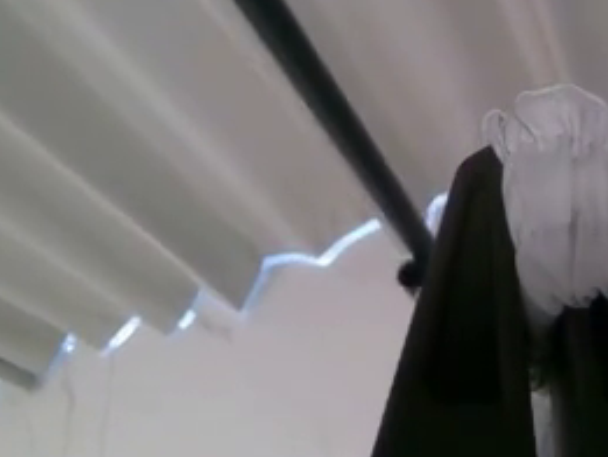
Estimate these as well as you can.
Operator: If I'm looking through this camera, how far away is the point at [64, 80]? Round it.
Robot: Looks like 1.26 m.
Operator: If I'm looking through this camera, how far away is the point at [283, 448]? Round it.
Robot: Looks like 1.42 m.
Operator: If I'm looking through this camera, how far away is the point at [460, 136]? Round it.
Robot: Looks like 1.36 m.
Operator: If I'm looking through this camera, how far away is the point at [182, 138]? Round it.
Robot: Looks like 1.36 m.
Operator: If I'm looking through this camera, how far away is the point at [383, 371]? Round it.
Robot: Looks like 1.39 m.
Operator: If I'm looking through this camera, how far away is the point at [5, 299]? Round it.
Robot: Looks like 1.64 m.
